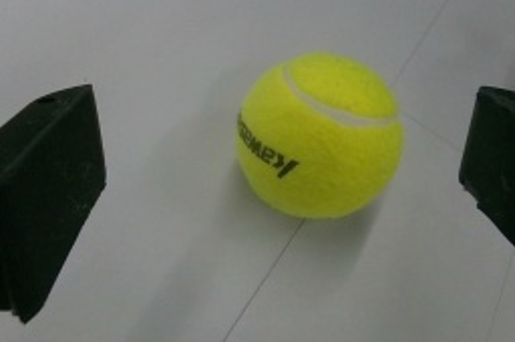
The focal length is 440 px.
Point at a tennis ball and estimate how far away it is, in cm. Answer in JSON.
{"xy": [318, 141], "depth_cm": 14.7}
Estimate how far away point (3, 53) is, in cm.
20.8
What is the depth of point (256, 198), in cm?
19.5
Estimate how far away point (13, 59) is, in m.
0.207
